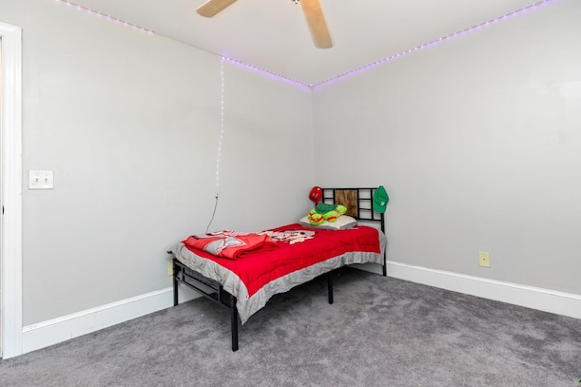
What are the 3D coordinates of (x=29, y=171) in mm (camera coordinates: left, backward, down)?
(1688, -1787, -143)

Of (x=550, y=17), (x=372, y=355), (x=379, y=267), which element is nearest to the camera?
(x=372, y=355)

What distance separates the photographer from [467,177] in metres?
2.50

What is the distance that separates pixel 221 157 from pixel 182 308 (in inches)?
55.7

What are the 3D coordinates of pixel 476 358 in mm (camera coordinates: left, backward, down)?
(-1072, -1587, 950)

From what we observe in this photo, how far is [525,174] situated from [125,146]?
3.21 metres

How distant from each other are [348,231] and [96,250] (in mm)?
2143

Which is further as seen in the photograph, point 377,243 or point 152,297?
point 377,243

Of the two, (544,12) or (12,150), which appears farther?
(544,12)

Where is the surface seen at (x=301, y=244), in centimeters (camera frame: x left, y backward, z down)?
(-9, -224, 42)

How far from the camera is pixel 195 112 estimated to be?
258 centimetres

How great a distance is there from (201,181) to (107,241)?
2.89 ft

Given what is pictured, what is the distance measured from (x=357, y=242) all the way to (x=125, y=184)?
2.09m

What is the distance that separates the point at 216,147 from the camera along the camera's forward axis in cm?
272

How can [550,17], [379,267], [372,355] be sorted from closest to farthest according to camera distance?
[372,355] → [550,17] → [379,267]

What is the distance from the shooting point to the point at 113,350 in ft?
5.78

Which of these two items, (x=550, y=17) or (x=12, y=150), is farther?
(x=550, y=17)

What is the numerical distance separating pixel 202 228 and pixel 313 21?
6.38ft

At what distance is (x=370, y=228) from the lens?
2.98 meters

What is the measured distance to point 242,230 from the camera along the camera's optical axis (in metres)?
2.94

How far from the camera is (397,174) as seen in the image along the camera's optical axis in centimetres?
296

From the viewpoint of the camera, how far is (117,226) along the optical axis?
2.14 m

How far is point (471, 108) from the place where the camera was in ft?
8.07
